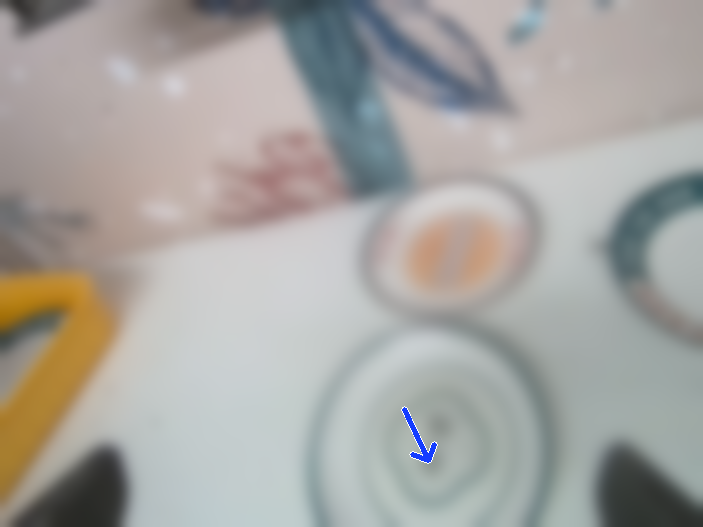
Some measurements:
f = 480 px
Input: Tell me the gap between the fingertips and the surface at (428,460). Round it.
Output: Roughly 30 cm.
